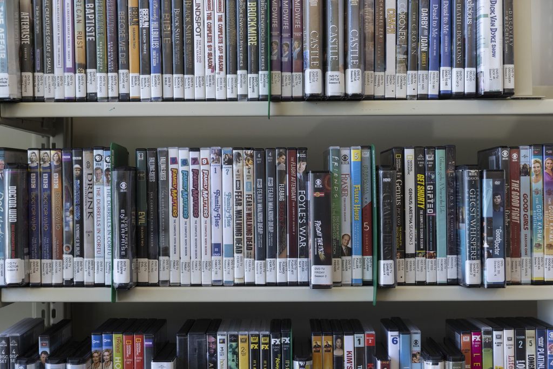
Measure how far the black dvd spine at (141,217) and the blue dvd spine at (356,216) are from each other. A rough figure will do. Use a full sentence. The actual distance between the black dvd spine at (141,217) and the blue dvd spine at (356,216) is close to 30 centimeters.
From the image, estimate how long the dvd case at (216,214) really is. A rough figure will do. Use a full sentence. The estimate for the length of the dvd case at (216,214) is 19 centimeters.
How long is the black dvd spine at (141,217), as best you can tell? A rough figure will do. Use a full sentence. Taking its longest dimension, the black dvd spine at (141,217) measures about 19 centimeters.
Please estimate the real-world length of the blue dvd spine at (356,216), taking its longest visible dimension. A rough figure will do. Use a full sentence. The overall length of the blue dvd spine at (356,216) works out to 19 centimeters.
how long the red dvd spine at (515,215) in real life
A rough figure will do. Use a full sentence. Measured along its longest side, the red dvd spine at (515,215) is about 19 centimeters.
